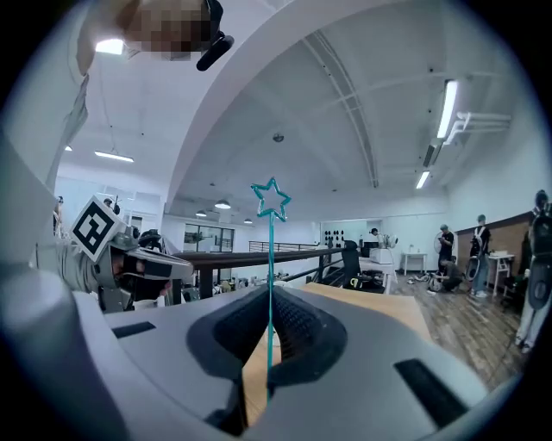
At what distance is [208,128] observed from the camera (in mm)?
1051

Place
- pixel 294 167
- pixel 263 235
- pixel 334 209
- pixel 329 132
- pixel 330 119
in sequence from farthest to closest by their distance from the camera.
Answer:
pixel 263 235
pixel 334 209
pixel 294 167
pixel 329 132
pixel 330 119

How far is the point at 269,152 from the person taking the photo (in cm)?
344.5

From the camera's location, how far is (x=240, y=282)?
7.40 metres

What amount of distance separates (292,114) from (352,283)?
10.633 ft

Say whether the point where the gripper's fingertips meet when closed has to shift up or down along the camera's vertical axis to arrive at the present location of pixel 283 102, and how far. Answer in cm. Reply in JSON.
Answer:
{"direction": "up", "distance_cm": 226.6}

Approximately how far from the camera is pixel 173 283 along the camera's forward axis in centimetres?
48.6

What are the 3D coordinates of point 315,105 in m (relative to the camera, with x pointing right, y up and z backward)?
(0.763, 2.184, -1.887)

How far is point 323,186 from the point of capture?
17.349 feet

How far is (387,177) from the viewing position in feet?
12.23

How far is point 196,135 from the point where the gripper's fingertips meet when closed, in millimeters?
1635

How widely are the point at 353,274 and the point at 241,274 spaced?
6966mm

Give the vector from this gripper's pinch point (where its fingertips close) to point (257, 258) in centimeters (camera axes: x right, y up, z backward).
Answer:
(-10.2, -18.3, -70.5)

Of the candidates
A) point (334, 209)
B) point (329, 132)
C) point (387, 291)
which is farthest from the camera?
point (334, 209)

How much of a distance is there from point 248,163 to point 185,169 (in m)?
2.46

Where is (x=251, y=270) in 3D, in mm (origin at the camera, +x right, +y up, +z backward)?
(-1388, -2907, -7528)

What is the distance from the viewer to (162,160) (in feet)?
10.47

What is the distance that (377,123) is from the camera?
184.1 cm

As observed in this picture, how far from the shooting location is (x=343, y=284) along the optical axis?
5.746 ft

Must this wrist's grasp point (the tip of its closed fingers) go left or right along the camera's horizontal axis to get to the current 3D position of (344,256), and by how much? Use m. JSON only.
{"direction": "right", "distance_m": 1.080}

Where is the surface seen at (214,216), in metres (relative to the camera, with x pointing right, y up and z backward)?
(-2.982, 0.271, -6.116)

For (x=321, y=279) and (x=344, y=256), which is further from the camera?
(x=344, y=256)

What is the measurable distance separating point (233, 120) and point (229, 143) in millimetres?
776

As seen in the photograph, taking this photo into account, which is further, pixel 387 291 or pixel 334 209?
pixel 334 209

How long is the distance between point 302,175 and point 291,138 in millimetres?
1885

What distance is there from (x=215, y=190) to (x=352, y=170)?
18.946 ft

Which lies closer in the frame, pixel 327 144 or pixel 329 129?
pixel 329 129
